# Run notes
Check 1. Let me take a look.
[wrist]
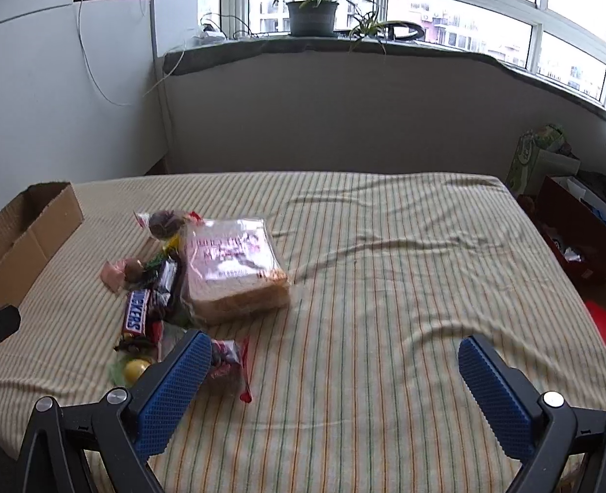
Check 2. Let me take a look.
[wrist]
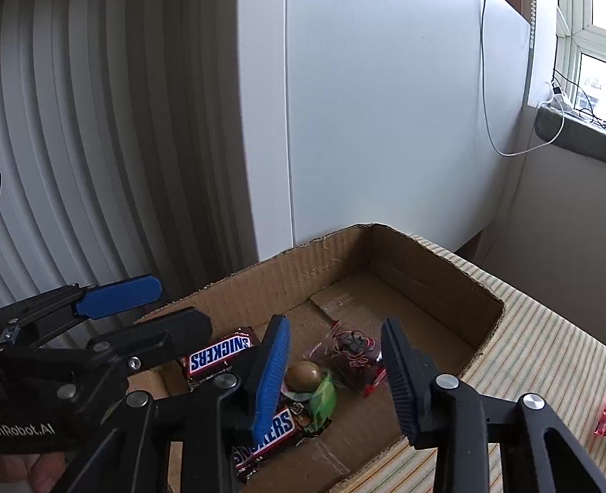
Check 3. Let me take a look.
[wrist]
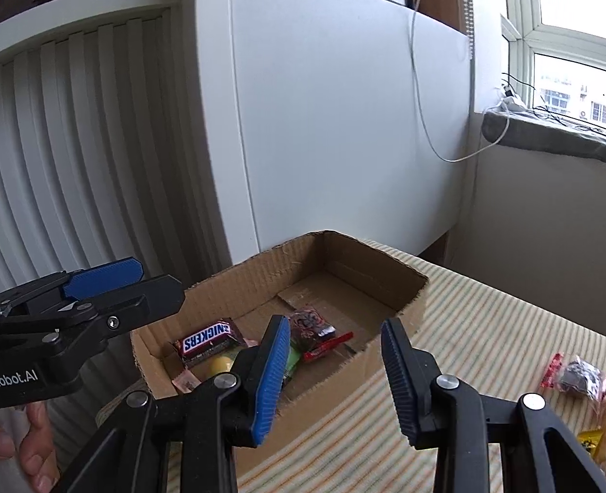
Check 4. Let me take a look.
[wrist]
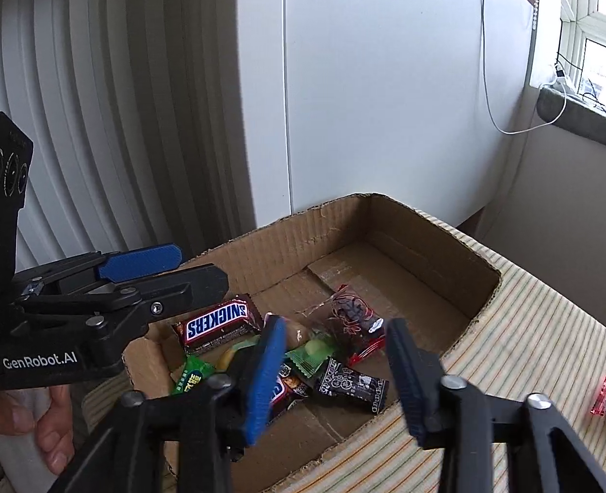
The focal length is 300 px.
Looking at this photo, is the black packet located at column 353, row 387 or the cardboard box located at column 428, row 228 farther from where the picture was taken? cardboard box
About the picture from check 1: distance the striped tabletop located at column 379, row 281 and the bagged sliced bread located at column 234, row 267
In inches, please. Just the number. 5.0
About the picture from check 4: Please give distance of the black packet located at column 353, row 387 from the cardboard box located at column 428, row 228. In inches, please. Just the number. 5.9
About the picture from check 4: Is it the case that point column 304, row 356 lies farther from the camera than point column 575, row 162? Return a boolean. False
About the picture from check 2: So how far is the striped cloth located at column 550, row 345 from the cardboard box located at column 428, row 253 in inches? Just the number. 6.7
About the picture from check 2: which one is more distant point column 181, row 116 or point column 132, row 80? point column 181, row 116
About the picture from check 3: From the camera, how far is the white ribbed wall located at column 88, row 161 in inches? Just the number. 11.2
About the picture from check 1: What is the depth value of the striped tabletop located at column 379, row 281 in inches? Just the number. 10.3
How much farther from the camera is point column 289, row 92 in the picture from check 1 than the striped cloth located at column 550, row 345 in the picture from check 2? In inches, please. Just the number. 19.5
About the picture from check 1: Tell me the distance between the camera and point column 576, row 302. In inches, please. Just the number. 8.2
